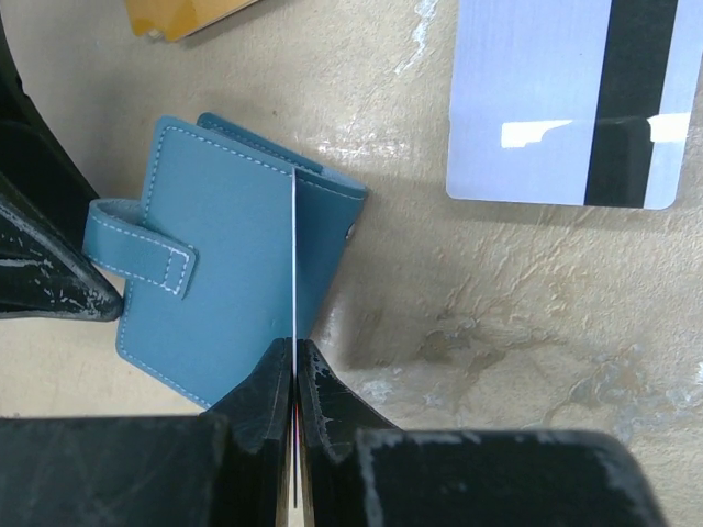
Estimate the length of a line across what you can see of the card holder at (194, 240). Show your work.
True span: about 10.3 cm
Edges: (151, 374), (261, 138)
Apparent span = sqrt((261 - 151)^2 + (374 - 138)^2) = 260 px
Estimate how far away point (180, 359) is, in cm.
18.4
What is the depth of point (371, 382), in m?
0.180
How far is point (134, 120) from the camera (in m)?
0.212
